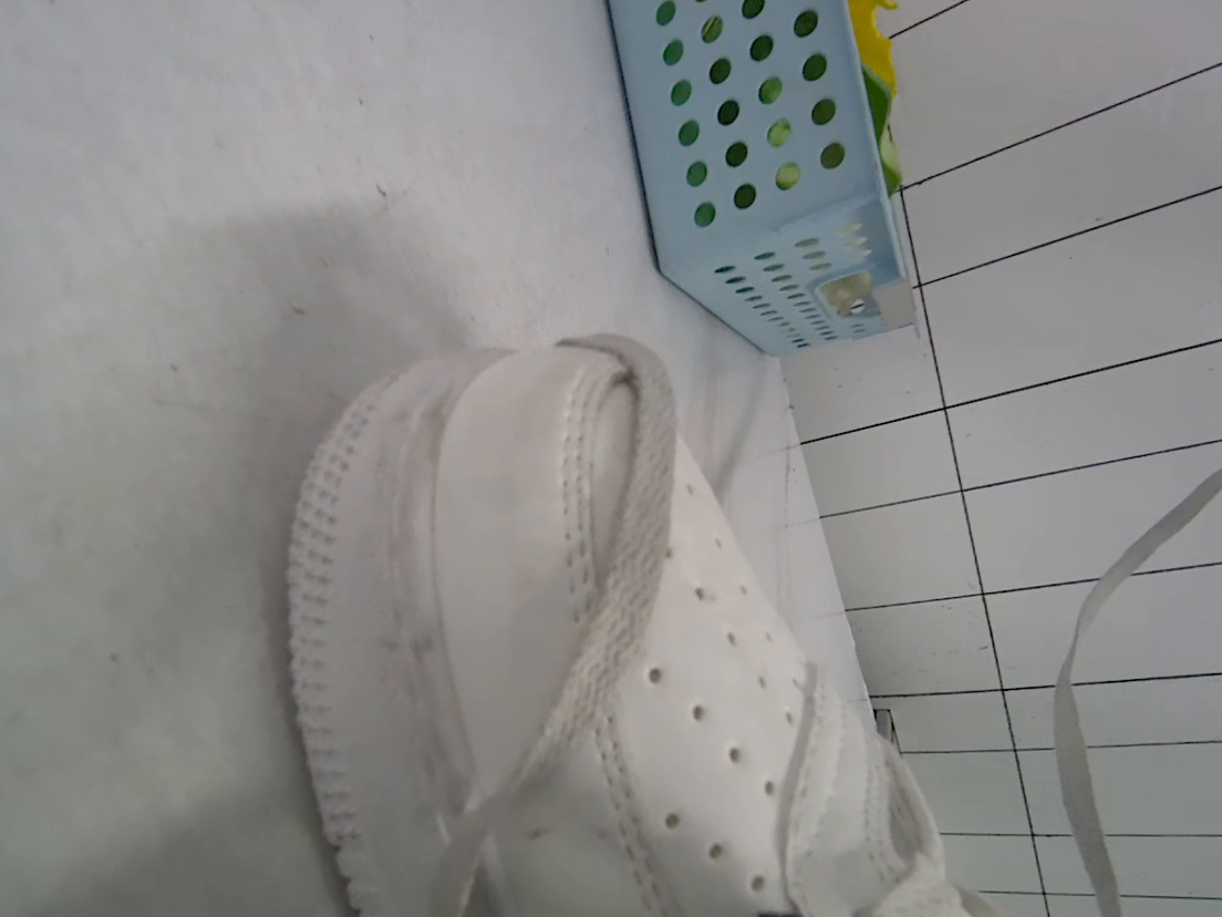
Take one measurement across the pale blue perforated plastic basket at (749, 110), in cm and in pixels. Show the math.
Actual size ≈ 7.9 cm
Edges: (632, 127), (861, 76)
Size in pixels = √((861 − 632)² + (127 − 76)²) = 235 px
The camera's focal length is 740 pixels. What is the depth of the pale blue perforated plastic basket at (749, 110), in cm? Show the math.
Distance = focal length × actual size ÷ size in pixels = 740 × 7.9 ÷ 235 = 24.9 cm
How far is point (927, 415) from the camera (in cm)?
51.8
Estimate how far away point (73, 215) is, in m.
0.089
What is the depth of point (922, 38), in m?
0.437
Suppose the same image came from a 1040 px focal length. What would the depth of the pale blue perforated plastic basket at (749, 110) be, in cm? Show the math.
Distance = focal length × actual size ÷ size in pixels = 1040 × 7.9 ÷ 235 = 35.0 cm
